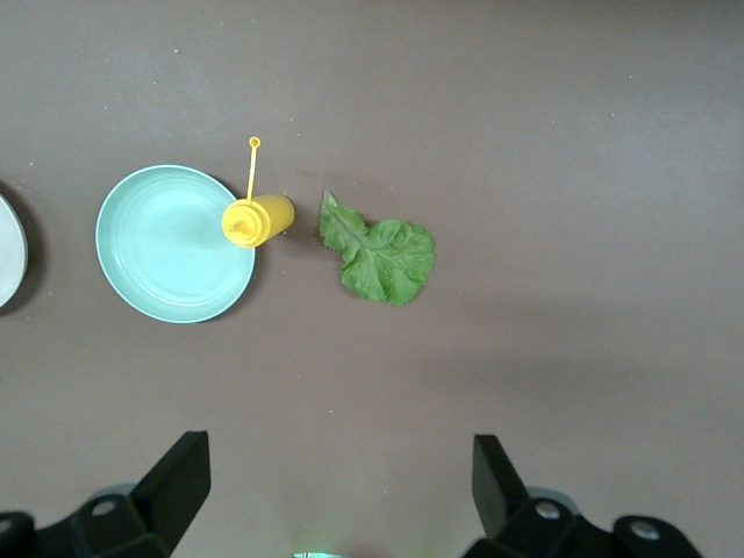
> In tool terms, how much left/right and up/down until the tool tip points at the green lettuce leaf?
right by 3.2 centimetres, then up by 4.3 centimetres
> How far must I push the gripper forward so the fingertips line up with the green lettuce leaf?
41.8 centimetres
